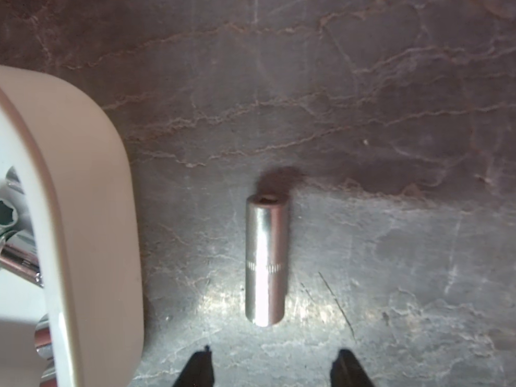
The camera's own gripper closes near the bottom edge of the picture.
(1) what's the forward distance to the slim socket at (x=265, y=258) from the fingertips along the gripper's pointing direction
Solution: around 47 millimetres
